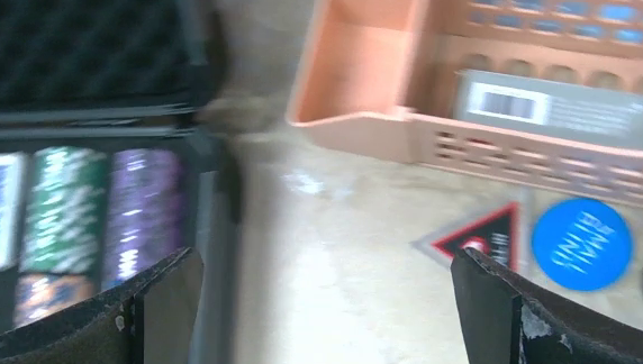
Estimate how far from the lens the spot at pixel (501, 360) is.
10.5 cm
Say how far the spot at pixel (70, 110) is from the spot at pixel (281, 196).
13.2 cm
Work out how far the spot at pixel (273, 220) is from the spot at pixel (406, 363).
11.6 cm
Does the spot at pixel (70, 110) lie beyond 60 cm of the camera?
no
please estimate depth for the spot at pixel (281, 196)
30.7 cm
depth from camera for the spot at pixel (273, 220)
30.5 cm
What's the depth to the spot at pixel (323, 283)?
29.1 cm
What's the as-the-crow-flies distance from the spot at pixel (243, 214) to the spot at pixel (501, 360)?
22.4 cm
